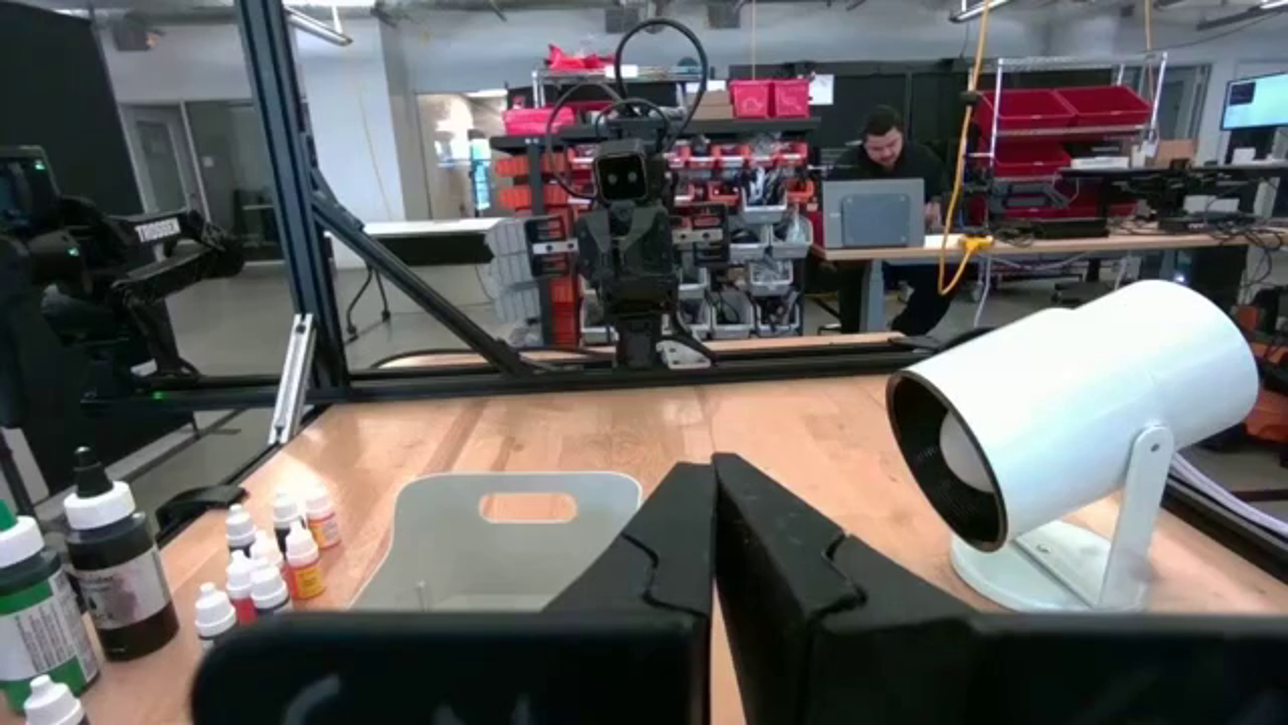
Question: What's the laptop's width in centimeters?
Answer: about 21.3 cm

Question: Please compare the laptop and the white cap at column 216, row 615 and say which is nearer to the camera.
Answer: the white cap

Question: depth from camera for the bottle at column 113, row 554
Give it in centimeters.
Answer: about 34.3 cm

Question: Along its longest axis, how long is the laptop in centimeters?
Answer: about 33.5 cm

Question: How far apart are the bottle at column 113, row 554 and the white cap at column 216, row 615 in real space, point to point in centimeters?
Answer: about 6.3 cm

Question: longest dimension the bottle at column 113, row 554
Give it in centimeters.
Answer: about 11.7 cm

